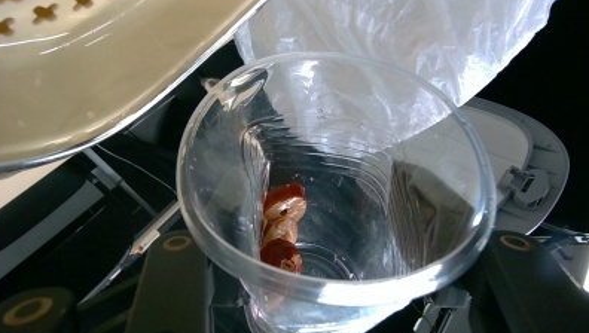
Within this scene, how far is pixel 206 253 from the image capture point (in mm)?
70

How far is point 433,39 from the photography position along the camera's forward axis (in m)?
0.195

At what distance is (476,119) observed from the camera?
1.196 ft

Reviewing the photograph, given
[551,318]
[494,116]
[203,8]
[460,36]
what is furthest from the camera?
[494,116]

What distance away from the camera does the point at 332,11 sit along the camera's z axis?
0.668 ft

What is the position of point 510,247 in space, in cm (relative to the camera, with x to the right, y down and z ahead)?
(4.7, 1.8, 7.0)

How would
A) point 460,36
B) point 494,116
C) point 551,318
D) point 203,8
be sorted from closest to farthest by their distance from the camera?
point 551,318, point 203,8, point 460,36, point 494,116

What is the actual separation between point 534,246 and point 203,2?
124 millimetres

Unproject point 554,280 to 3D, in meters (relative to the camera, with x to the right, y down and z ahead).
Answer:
(0.049, 0.021, 0.060)

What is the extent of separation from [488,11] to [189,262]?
20.9 centimetres

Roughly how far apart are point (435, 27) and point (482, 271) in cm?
16.8

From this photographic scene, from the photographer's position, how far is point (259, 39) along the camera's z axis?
0.246 meters

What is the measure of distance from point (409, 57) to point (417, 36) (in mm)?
13

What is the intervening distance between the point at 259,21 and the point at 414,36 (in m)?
0.109

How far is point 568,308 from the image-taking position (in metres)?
0.054

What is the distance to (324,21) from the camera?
211mm

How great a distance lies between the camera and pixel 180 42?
116 mm

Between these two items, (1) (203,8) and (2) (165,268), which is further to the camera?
(1) (203,8)

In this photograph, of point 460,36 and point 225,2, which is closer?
point 225,2

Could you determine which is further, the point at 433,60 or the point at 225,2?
the point at 433,60

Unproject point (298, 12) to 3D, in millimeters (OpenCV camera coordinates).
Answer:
(3, -103, 216)

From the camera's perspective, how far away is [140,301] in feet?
0.184

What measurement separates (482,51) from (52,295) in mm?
227
